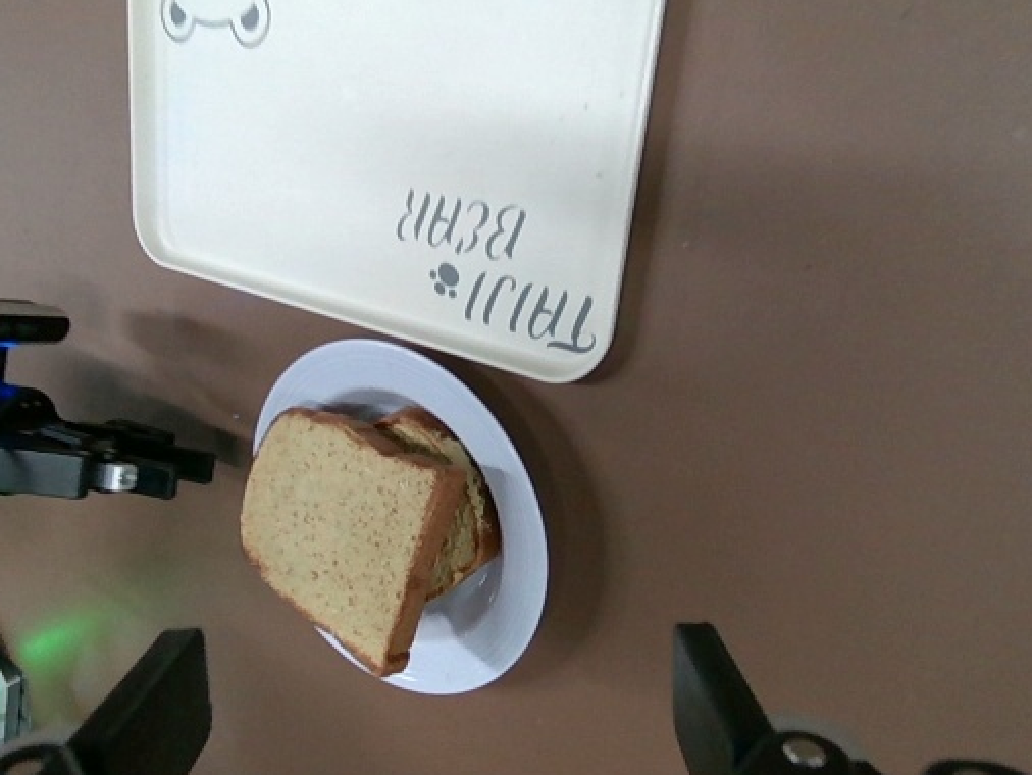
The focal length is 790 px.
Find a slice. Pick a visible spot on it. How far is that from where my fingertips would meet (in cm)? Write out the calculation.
Where the fingertips would meet: pixel (441, 637), depth ≈ 16.4 cm
Slice: pixel (347, 514), depth ≈ 42.7 cm
Ahead = object depth - fingertip depth = 42.7 - 16.4 = 26.3 cm
Right of the fingertips ≈ -6.8 cm
Down from the fingertips ≈ 3.0 cm
Total distance = sqrt(ahead^2 + right^2 + down^2) = sqrt(26.3^2 + (-6.8)^2 + 3.0^2) = 27.3 cm
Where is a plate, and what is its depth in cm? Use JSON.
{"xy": [478, 627], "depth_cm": 45.1}
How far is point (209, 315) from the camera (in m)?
0.57
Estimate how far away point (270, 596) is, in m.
0.59
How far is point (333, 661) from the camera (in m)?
0.57
